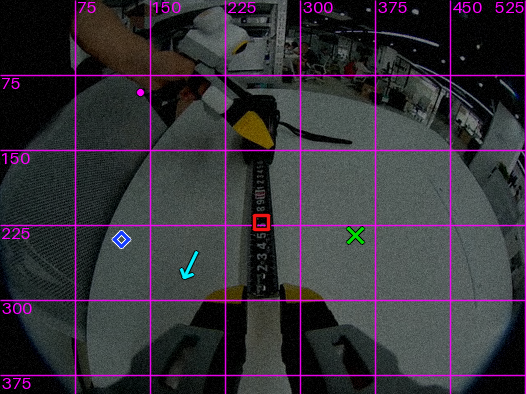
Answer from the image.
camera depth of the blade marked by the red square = 15.5 cm
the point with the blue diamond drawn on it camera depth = 15.6 cm
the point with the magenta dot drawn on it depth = 25.6 cm
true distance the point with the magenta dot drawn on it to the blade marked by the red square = 37.8 cm
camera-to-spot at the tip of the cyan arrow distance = 13.8 cm
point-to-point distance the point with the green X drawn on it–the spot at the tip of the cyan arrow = 18.1 cm
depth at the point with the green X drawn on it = 17.0 cm
